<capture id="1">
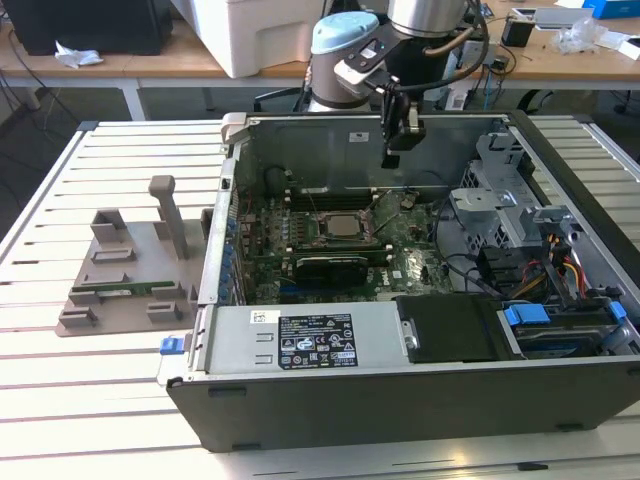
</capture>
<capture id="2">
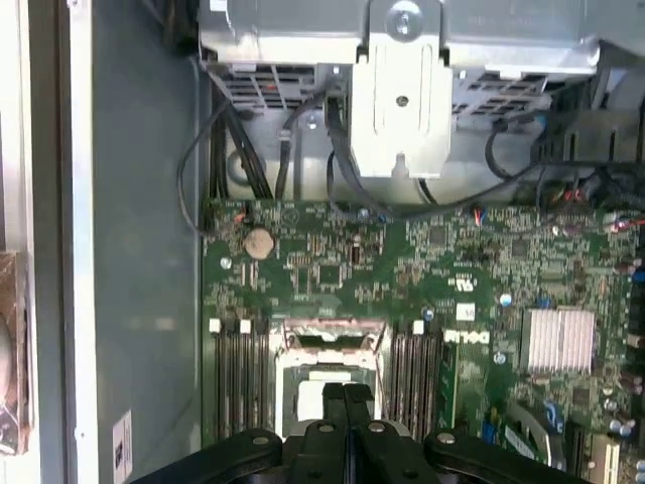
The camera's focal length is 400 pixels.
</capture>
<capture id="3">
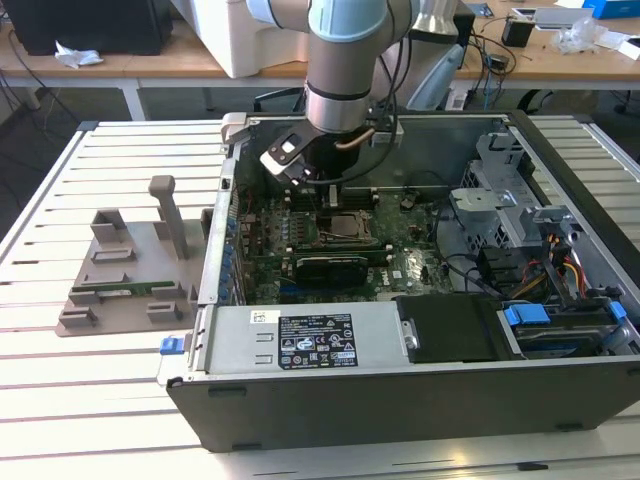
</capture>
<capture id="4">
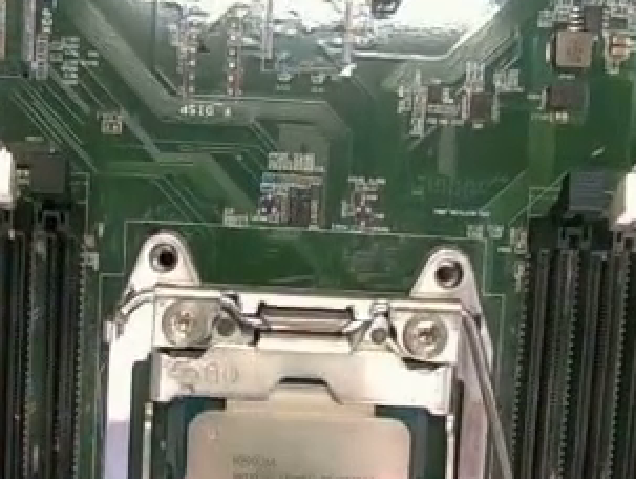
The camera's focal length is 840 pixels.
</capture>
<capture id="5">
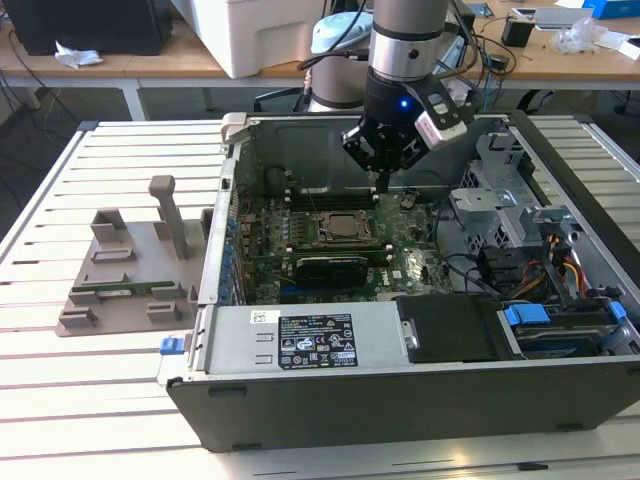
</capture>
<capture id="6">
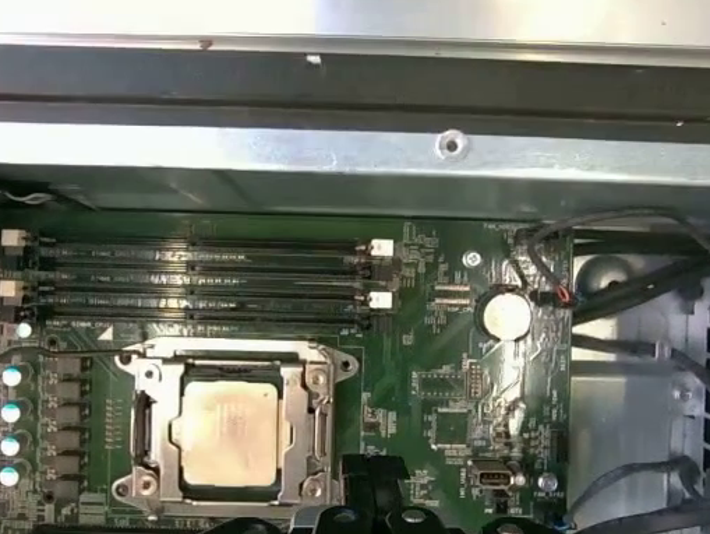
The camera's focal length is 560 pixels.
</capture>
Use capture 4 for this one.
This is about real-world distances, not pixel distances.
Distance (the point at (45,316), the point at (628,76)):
0.124 metres.
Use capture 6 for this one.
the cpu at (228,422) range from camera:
0.227 metres.
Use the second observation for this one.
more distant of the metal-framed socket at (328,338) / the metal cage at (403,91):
The metal-framed socket.
